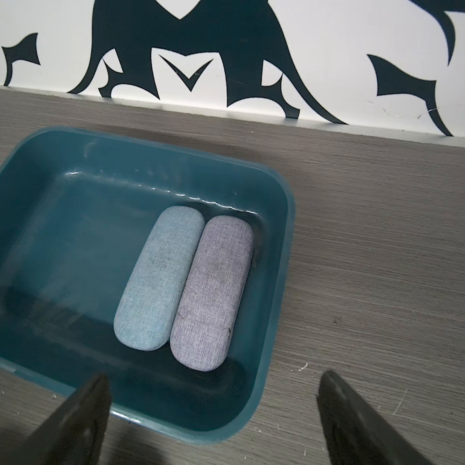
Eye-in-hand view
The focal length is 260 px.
Prompt: Which lies at a smaller distance from the gripper's fingertips, the lavender case at (211, 293) or the teal storage box at (52, 249)?
Response: the lavender case

Prompt: From the camera's view, does the light blue case at (159, 277) sit to the right or to the left of the teal storage box at (52, 249)?
Response: right

Prompt: Say the robot moves its gripper 10 inches forward in the direction it's pointing. Would the fingertips end up past where they'd be level with the light blue case at (159, 277)?
Response: yes

